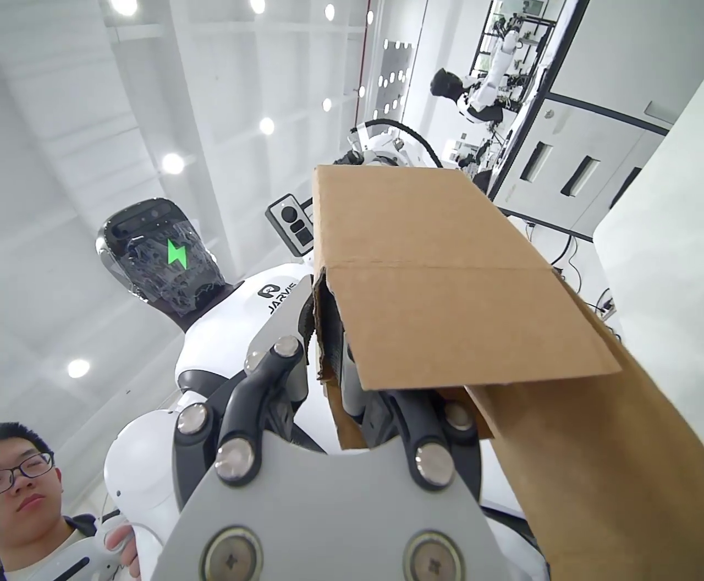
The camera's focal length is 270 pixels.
[INFO] lens-to-point at (149, 118) distance: 348 centimetres
[INFO] viewer distance to the point at (102, 132): 309 centimetres
[INFO] closer to camera (the point at (241, 87) vs the point at (144, 118)): the point at (144, 118)
[INFO] Euclidean the point at (102, 132)–the point at (241, 87): 209 centimetres
